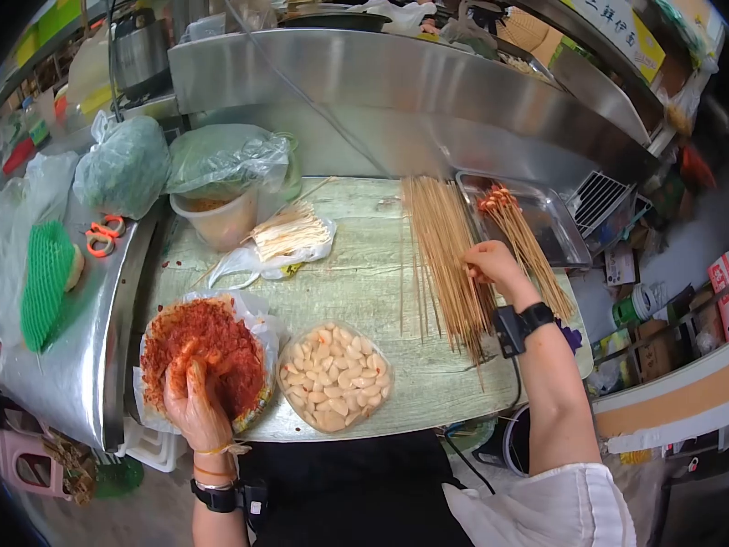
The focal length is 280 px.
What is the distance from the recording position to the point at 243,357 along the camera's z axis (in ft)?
1.24

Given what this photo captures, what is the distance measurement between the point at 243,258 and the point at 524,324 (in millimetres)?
472

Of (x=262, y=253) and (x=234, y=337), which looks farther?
(x=262, y=253)

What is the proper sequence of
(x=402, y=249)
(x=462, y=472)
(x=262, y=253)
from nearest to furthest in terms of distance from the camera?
(x=262, y=253) < (x=402, y=249) < (x=462, y=472)

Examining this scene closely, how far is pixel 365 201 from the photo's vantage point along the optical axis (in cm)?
60.6

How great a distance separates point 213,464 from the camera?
23.6 centimetres

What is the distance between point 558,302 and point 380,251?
37.5 cm

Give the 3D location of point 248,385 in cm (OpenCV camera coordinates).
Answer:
(-17.3, 16.5, 36.7)

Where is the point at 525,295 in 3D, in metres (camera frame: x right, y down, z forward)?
(0.226, 0.032, 0.348)

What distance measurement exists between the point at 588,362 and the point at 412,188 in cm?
60.7

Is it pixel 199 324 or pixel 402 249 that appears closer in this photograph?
pixel 199 324

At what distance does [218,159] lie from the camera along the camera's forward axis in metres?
0.35

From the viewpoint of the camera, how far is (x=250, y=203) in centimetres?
43.2

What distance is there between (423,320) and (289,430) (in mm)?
292

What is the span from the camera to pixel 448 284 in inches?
20.48

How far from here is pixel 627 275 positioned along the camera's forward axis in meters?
1.63

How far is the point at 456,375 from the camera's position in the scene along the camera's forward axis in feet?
1.45

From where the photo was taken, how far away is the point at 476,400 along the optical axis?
0.43 meters

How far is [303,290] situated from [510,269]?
1.119ft

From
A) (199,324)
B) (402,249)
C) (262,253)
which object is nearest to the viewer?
(199,324)

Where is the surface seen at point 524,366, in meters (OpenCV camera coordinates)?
(0.217, 0.127, 0.324)

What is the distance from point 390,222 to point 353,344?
310 mm
